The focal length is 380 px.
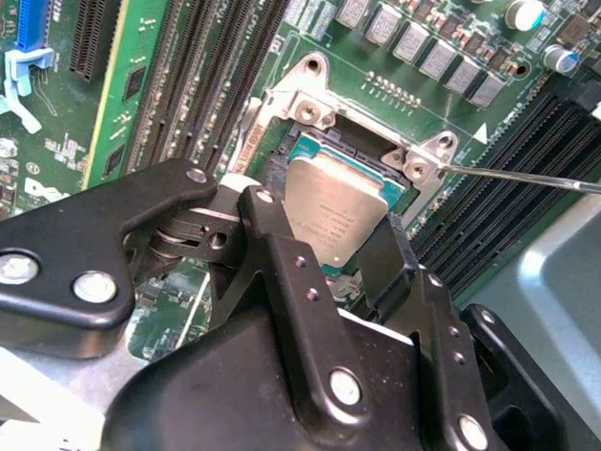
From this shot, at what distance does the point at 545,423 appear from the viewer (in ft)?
0.30

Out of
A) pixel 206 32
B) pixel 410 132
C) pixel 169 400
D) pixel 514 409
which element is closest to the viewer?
pixel 169 400

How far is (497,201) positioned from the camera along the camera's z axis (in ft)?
0.51

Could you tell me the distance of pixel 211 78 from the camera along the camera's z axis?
130 millimetres

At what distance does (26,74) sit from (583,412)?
0.22 meters

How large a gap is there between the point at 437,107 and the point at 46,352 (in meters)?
0.13

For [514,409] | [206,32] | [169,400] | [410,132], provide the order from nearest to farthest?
[169,400], [514,409], [206,32], [410,132]

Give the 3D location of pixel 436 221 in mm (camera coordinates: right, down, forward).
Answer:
(58, -2, 162)

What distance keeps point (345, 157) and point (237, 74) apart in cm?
4.9

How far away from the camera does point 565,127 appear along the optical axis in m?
0.14

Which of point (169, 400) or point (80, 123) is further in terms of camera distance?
point (80, 123)

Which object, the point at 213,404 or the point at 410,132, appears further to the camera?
the point at 410,132

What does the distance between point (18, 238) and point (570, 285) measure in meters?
0.18

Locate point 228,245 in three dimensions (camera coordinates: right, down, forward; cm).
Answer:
(-2.0, 0.6, 10.7)

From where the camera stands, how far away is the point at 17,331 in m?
0.06

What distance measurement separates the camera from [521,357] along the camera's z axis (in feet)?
0.34

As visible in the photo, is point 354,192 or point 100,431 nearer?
point 100,431

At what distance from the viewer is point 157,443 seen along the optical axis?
0.155 feet

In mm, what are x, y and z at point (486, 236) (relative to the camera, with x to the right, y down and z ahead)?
(81, 5, 165)

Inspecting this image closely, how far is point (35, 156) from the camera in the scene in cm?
15.2

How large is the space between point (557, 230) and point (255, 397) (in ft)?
0.52

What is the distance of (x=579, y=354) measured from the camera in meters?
0.14

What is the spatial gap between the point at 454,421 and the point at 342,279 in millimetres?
113
